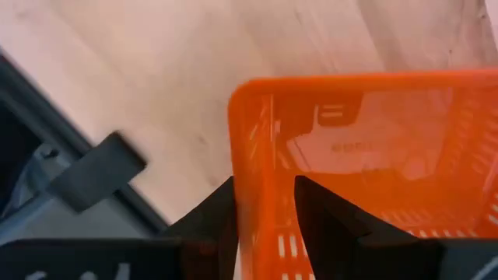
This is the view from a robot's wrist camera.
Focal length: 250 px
To face the loose orange basket located at (366, 155) head-on, the hand should translate 5 centimetres to the right and 0 centimetres up.
In this image, the depth of the loose orange basket located at (366, 155) is roughly 13 centimetres.
